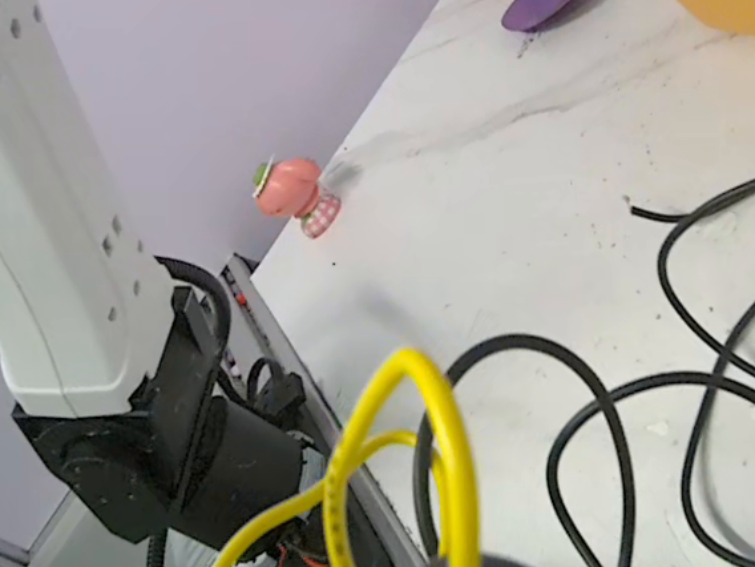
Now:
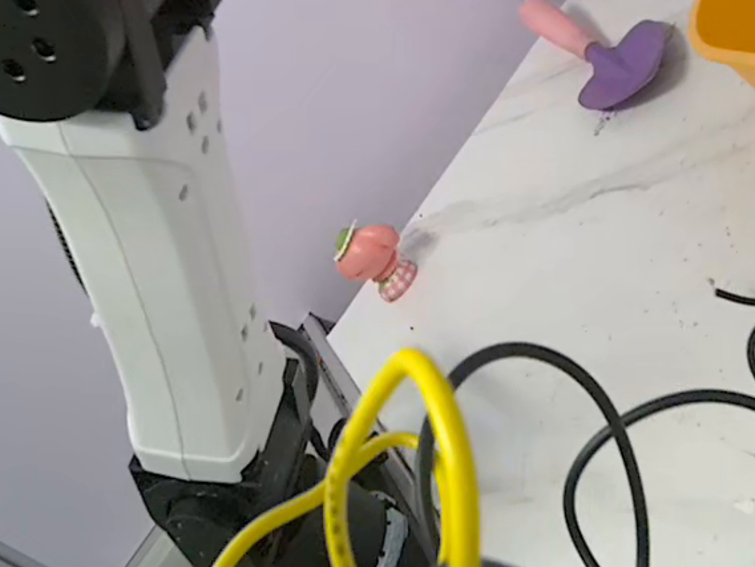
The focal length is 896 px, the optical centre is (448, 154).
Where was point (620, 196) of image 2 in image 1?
[541, 118]
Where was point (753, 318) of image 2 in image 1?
[667, 235]
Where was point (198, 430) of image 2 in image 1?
[73, 359]
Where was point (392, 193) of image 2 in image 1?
[315, 128]
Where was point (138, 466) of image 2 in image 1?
[22, 411]
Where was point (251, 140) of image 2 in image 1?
[163, 74]
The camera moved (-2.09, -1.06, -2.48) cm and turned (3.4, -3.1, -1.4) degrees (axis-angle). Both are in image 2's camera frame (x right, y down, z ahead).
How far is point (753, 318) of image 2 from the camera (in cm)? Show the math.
Same point in image 1: (667, 235)
Lens distortion: small, but non-square pixels can throw off triangulation
Depth by eye ~ 39.1 cm
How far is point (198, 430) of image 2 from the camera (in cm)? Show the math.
Same point in image 1: (73, 359)
Lens distortion: small, but non-square pixels can throw off triangulation
Depth by eye ~ 36.6 cm
